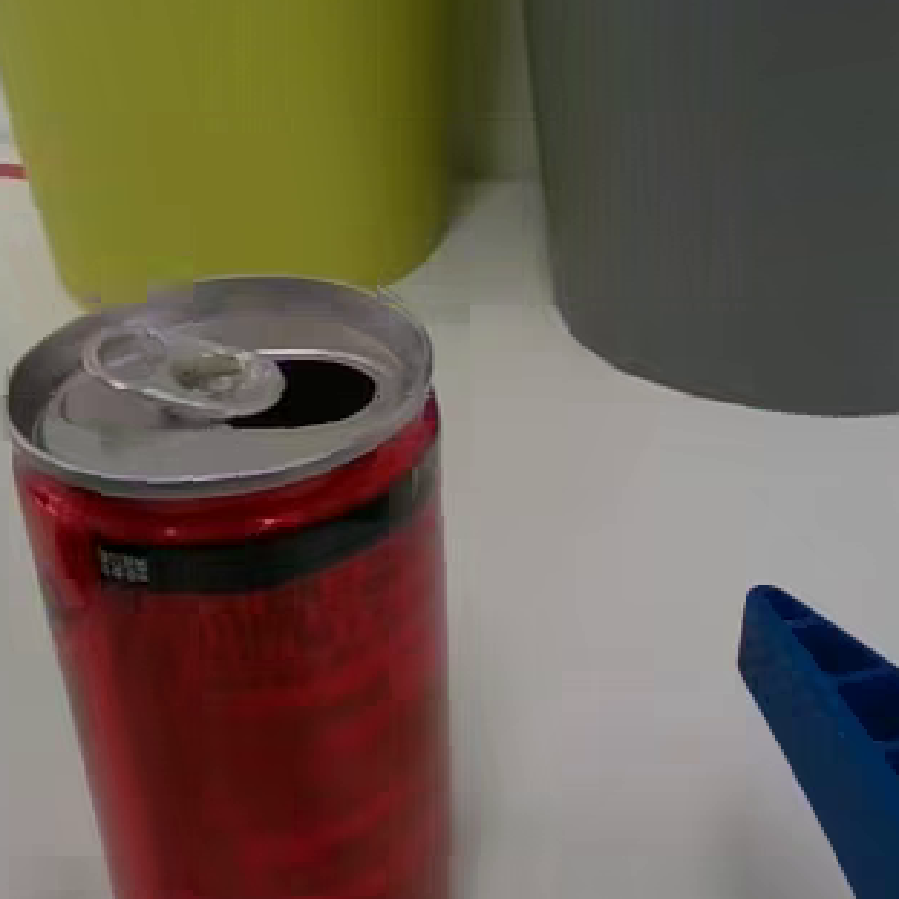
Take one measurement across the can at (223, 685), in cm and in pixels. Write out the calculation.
Real size ≈ 4.8 cm
Endpoints: (73, 711), (446, 649)
Size in the image = sqrt((446 - 73)^2 + (711 - 649)^2) = 378 px
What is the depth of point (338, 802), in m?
0.139
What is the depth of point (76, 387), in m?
0.141
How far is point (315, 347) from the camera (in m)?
0.146
